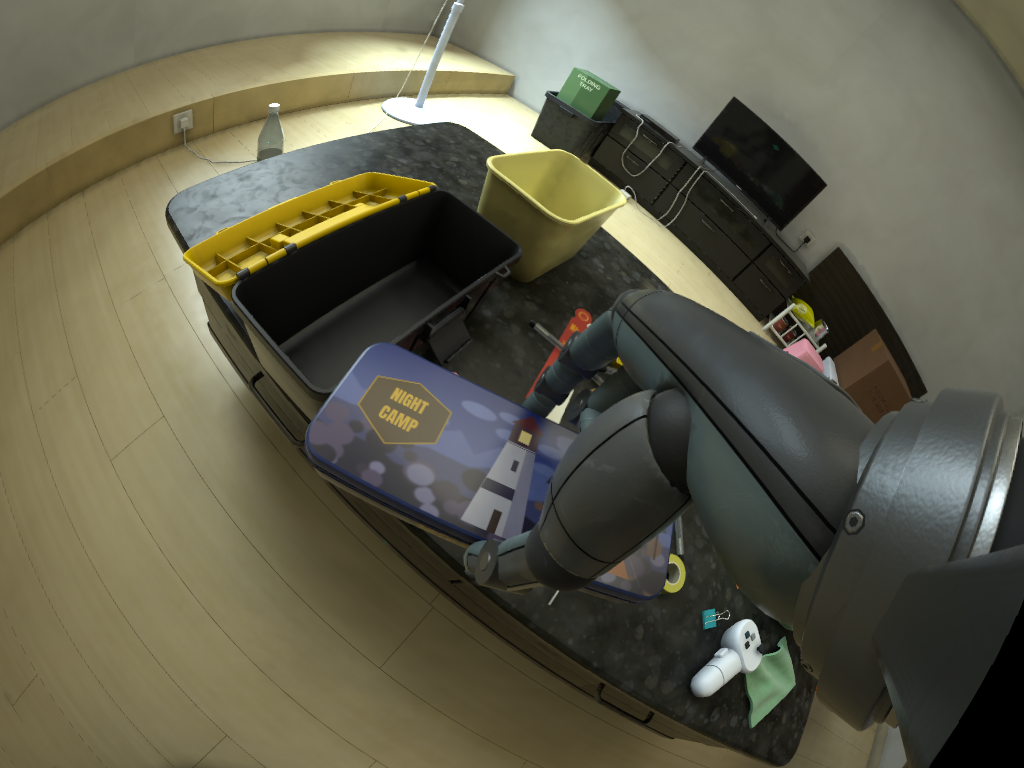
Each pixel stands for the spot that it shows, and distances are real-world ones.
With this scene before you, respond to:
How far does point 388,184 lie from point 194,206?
296mm

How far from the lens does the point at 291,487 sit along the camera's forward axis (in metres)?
0.658

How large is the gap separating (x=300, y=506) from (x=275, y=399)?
275 millimetres

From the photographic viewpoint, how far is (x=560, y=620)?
0.334 meters

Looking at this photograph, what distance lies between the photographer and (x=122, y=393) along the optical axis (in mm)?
547

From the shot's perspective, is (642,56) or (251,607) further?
(642,56)

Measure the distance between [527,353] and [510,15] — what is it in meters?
3.031

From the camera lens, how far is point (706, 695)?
312 mm

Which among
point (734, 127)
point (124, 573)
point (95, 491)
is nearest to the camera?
point (124, 573)

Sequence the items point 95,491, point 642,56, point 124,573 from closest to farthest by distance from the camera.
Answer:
point 124,573
point 95,491
point 642,56

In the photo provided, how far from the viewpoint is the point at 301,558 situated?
0.601 meters

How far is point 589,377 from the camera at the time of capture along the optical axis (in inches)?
7.60

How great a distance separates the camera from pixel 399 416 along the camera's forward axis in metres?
0.193

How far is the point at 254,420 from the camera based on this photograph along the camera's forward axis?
0.684 meters

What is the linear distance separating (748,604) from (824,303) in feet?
7.869

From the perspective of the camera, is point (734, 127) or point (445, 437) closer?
point (445, 437)

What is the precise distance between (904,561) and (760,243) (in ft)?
7.846

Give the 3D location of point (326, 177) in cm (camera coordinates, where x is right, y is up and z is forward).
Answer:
(-29.6, 33.0, 51.0)

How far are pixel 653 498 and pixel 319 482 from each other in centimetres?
75.4

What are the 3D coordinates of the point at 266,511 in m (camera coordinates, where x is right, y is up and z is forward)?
(-0.470, -0.244, 0.612)

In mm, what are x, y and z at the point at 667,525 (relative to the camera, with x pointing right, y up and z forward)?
(40, -36, 90)

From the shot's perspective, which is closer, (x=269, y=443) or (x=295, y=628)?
(x=295, y=628)

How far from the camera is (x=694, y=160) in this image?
1816 mm
